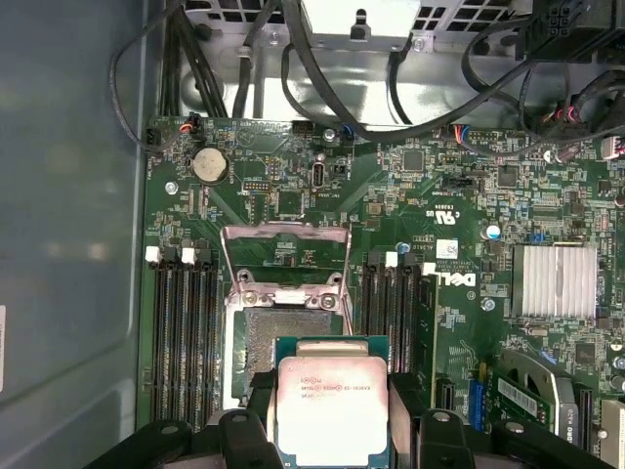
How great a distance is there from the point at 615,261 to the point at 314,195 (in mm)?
190

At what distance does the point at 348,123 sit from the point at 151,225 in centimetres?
13.2

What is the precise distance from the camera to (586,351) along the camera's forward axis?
235 mm

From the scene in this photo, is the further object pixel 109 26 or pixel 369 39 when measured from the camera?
pixel 109 26

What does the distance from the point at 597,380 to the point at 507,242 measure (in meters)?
0.102

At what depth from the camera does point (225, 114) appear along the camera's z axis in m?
0.247

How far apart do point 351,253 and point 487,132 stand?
11.3 cm

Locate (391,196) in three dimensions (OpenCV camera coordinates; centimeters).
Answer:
(4.8, -2.6, 23.6)

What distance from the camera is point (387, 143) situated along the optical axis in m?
0.236

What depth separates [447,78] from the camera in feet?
0.820

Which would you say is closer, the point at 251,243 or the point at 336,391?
the point at 336,391

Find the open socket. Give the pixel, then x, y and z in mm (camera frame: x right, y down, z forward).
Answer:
(269, 325), at (-26, 52, 231)

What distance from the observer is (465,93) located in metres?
0.250

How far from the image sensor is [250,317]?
23.1cm

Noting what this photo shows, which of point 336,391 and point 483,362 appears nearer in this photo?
point 336,391

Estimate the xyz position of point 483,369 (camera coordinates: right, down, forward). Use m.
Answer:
(0.100, 0.076, 0.224)

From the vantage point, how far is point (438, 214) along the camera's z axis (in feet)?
0.773

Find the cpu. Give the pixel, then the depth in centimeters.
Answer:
(332,403), 14.3 centimeters

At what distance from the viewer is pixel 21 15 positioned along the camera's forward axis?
13.1 cm

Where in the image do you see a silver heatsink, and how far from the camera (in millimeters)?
(554, 281), 226 millimeters
